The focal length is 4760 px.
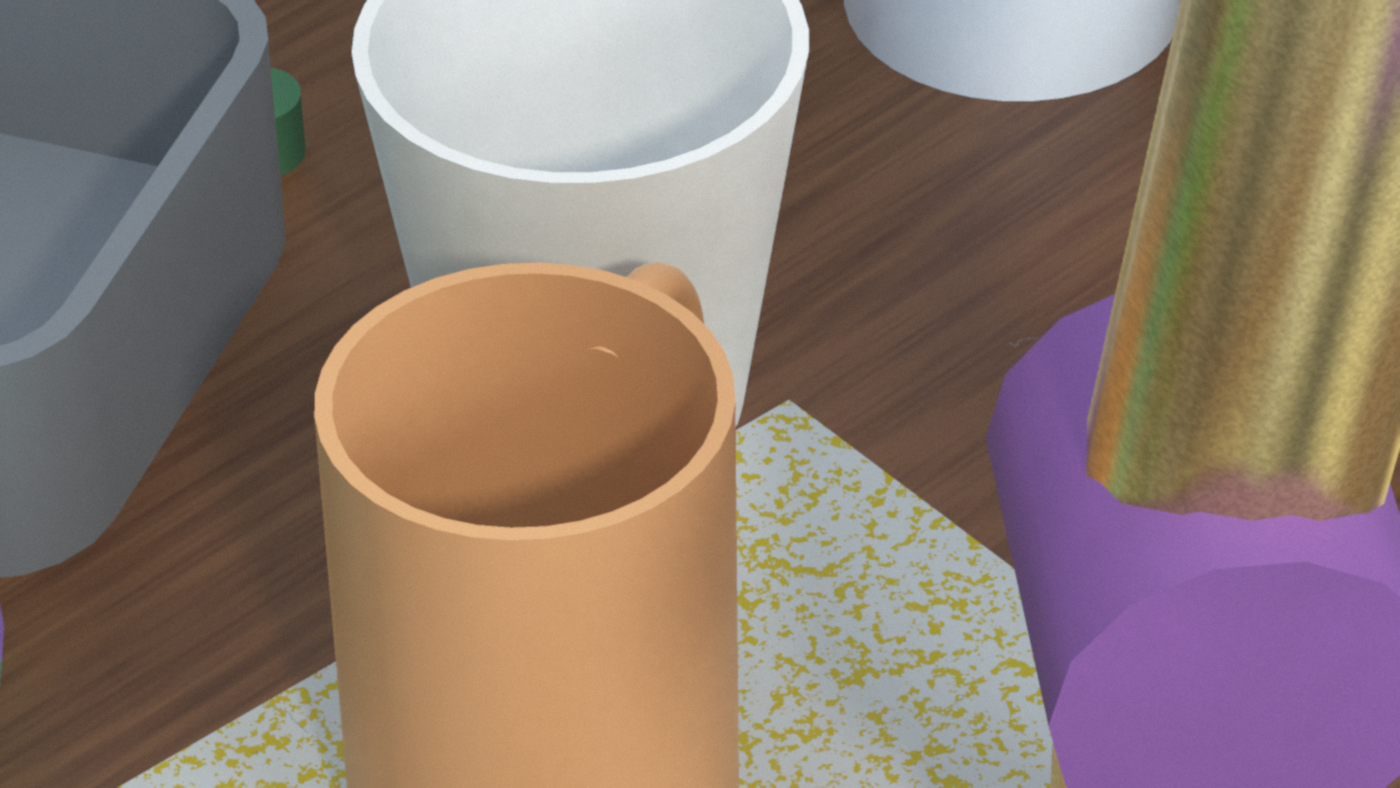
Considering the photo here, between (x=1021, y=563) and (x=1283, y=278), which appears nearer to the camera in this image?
(x=1283, y=278)

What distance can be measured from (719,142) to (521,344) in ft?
0.201

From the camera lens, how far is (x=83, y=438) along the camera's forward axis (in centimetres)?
91.9

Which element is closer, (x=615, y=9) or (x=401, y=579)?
(x=401, y=579)

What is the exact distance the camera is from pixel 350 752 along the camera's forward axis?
2.801 feet

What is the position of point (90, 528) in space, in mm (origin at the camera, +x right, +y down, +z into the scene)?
(-119, 26, 933)

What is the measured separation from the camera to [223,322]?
0.976 m

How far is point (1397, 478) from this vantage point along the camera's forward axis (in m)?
0.946

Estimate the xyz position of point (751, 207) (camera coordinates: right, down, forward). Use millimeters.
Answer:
(10, -35, 903)

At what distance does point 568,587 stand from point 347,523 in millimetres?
41

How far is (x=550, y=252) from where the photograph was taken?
0.889 meters

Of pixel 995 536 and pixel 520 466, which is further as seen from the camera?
pixel 995 536

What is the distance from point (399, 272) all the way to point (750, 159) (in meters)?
0.130

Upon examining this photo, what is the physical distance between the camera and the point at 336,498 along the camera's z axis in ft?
2.649

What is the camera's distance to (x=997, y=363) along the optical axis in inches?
38.33

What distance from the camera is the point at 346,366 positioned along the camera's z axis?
0.824m

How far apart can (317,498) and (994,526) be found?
134 mm
